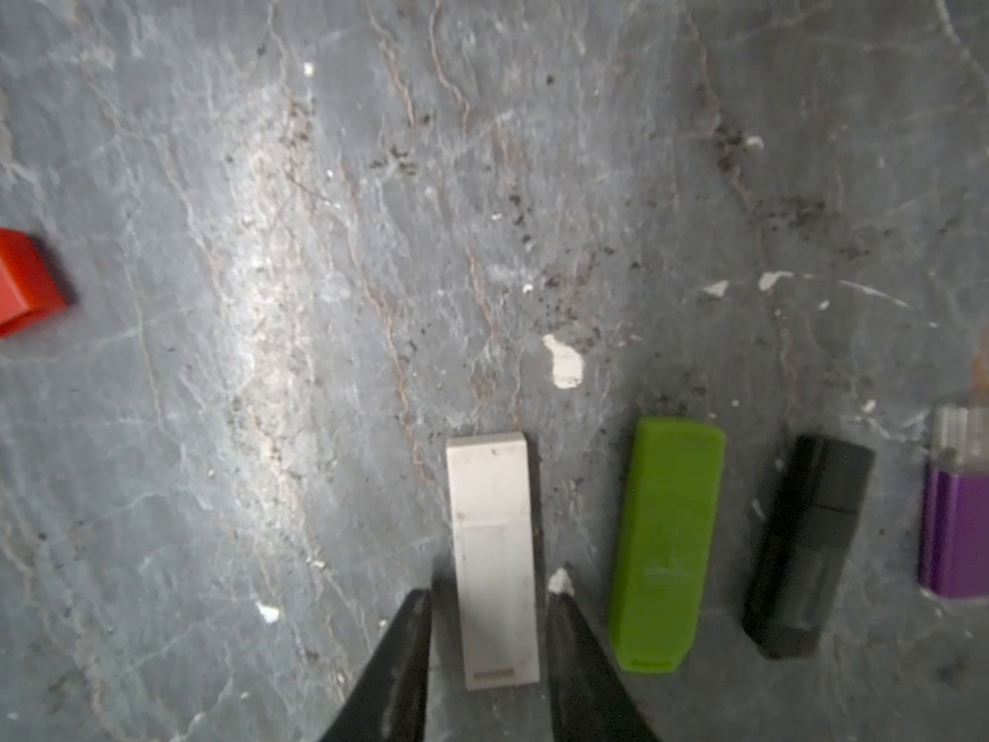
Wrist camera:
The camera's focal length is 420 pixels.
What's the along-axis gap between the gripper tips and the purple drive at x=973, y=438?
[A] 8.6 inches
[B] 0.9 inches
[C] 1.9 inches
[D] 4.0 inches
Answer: [B] 0.9 inches
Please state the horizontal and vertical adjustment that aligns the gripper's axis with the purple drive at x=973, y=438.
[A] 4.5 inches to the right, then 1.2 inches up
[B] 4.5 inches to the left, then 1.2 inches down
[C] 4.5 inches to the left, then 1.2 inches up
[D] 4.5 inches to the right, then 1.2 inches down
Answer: [A] 4.5 inches to the right, then 1.2 inches up
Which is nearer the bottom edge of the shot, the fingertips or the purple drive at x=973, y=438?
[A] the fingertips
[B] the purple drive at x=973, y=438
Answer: [A] the fingertips
